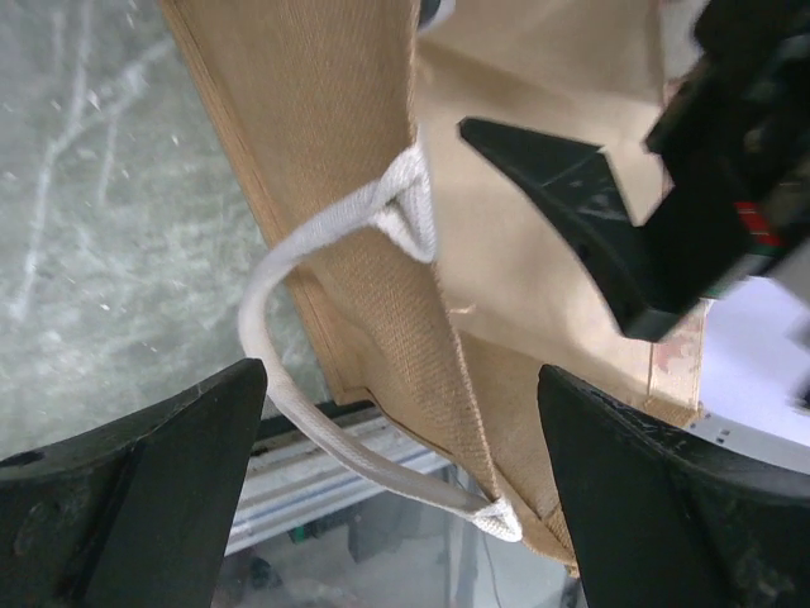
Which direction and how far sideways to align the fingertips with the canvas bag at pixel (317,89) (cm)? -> Left by 3.6 cm.
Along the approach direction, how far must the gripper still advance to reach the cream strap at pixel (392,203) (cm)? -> 3.6 cm.
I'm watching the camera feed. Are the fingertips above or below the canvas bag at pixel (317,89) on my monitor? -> Below.
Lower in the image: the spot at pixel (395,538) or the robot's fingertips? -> The spot at pixel (395,538).
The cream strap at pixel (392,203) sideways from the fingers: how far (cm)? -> Left by 0.5 cm.
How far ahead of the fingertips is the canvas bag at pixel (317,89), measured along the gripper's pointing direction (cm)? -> 10.5 cm.
